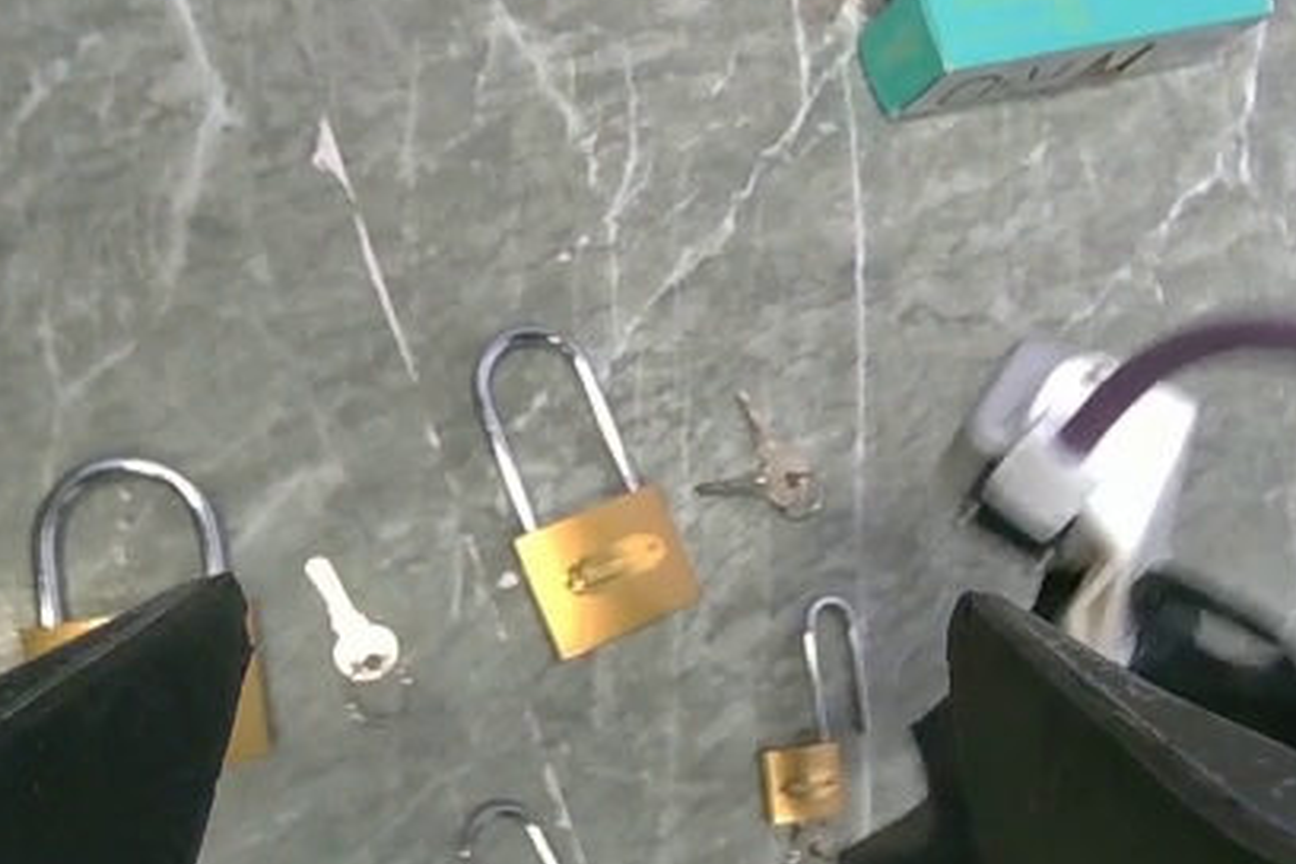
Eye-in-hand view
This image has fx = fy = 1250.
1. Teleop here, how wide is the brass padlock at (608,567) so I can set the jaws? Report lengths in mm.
about 47 millimeters
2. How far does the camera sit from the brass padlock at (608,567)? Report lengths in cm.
about 43.0 centimeters
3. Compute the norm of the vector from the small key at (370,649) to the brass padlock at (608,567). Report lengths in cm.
about 8.5 centimeters
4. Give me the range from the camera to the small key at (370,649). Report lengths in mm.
about 413 millimeters
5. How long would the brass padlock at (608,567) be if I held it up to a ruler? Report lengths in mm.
about 116 millimeters
